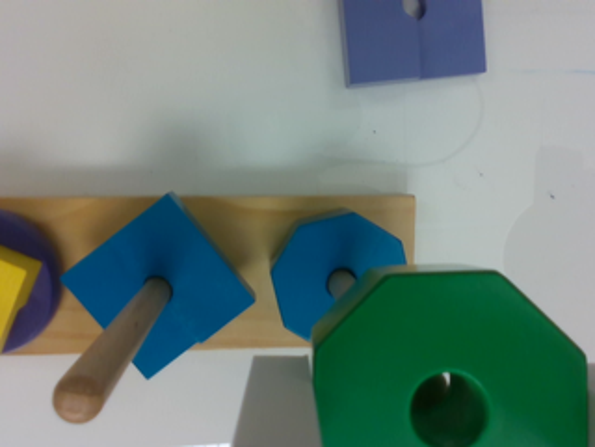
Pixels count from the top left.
distance from camera to pixel 261,133?
331 mm
Can you tell how far pixel 105,213 is from the camera?
310 mm
distance camera pixel 231,53
325 mm
How far is pixel 465,135 away from pixel 575,401?
248 mm
How much distance lies between pixel 318,41 and pixel 105,213, point to point?
153 mm
Compare pixel 575,401 with pixel 426,131: which one is closer to the camera?
Pixel 575,401
